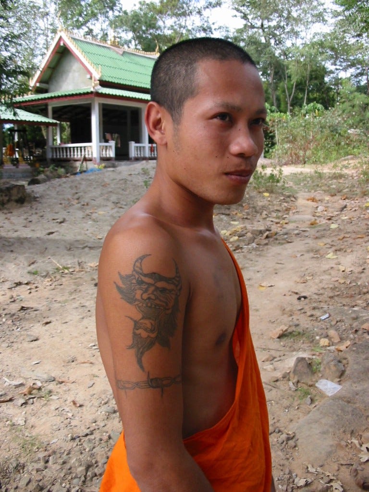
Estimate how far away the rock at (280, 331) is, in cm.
363.9
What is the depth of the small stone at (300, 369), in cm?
301.0
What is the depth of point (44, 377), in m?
3.25
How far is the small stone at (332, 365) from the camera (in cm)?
302.1
